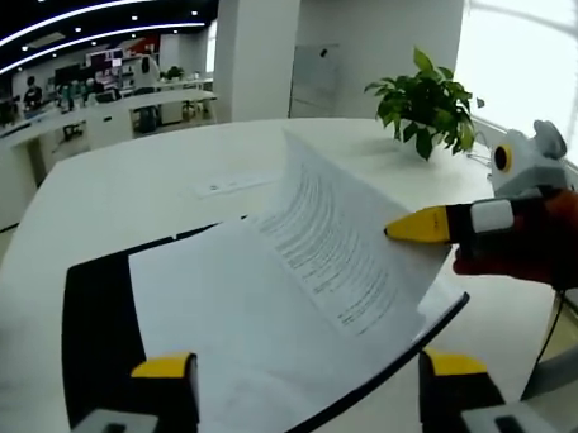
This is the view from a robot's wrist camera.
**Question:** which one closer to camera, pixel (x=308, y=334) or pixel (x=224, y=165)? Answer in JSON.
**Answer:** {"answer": "pixel (x=308, y=334)"}

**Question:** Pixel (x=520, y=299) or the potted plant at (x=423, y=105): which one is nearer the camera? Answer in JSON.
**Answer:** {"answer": "pixel (x=520, y=299)"}

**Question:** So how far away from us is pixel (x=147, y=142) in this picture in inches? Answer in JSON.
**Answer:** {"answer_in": 32.6}

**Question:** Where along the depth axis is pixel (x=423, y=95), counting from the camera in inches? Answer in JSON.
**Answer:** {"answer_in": 29.3}

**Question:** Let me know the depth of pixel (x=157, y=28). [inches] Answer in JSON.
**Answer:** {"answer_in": 204.7}

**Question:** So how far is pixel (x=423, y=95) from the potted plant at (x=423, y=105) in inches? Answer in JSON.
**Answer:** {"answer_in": 2.1}

